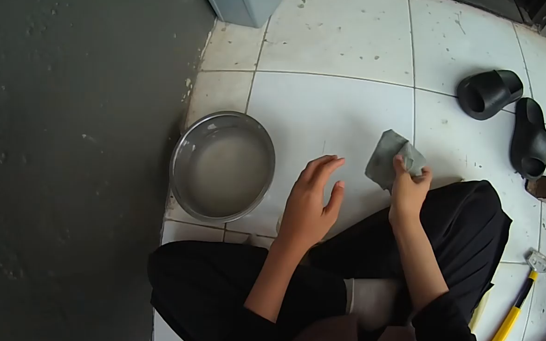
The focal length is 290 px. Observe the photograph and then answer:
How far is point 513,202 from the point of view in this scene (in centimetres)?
50.8

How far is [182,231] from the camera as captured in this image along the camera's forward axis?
0.640 meters

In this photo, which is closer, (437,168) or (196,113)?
(437,168)

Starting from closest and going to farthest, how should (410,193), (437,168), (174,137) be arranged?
(410,193) → (437,168) → (174,137)

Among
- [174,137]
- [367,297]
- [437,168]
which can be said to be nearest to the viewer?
[367,297]

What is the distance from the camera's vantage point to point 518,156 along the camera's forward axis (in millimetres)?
497

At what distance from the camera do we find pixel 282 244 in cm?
36.8

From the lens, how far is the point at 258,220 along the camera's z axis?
24.36 inches

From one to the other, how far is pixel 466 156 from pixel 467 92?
16.2 centimetres

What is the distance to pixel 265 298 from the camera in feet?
1.127

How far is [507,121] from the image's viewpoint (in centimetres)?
55.1

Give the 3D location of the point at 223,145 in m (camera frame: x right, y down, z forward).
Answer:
(-0.114, -0.057, 0.649)

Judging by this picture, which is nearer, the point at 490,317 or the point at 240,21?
the point at 490,317

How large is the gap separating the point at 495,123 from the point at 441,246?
15.93 inches

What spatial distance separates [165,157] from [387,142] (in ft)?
1.583

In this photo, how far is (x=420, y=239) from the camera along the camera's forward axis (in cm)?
35.1

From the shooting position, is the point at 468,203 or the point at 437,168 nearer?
the point at 468,203

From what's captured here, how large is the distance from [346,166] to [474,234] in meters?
0.307

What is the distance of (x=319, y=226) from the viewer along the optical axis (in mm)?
369

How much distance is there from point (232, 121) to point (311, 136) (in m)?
0.179

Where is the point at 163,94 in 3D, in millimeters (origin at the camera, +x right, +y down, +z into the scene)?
(-245, -172, 591)

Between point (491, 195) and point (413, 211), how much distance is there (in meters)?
0.215

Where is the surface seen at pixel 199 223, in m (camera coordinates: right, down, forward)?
(-0.172, 0.120, 0.640)
